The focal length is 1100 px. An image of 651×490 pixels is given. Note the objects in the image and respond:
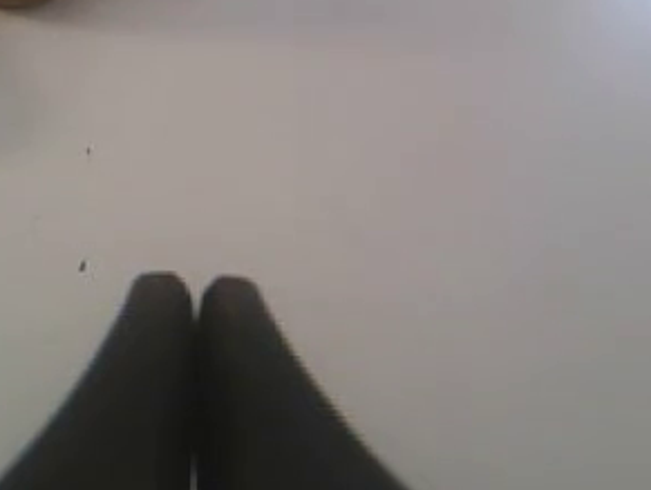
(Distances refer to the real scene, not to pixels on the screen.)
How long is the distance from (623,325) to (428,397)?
7.3 centimetres

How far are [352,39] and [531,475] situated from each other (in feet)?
0.73

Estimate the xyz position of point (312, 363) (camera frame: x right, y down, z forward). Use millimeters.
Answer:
(-4, 35, 340)

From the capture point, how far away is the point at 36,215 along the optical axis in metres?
0.37

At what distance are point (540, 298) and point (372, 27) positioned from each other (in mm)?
168

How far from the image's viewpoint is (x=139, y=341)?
0.334 ft

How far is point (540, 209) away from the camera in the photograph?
16.06 inches

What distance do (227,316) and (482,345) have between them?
0.26 metres

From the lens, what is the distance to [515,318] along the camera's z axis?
36.6 cm

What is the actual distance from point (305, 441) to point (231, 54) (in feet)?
1.27

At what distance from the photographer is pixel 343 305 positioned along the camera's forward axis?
0.36 metres

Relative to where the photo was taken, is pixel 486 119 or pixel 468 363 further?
pixel 486 119

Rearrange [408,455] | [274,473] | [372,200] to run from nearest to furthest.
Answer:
1. [274,473]
2. [408,455]
3. [372,200]

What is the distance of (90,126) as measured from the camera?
16.31 inches

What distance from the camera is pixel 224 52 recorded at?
462 mm

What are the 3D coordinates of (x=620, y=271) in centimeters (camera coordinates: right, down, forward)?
(9.7, 0.8, 38.8)

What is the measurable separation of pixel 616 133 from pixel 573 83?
35 mm

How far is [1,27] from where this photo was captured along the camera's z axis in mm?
460

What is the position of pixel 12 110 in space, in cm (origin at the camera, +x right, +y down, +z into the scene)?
(-12.1, -5.1, 41.6)

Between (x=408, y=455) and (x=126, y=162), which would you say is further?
(x=126, y=162)

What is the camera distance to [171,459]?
86 mm

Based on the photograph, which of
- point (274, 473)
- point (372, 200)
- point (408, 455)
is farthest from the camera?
point (372, 200)

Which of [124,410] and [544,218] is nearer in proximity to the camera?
[124,410]
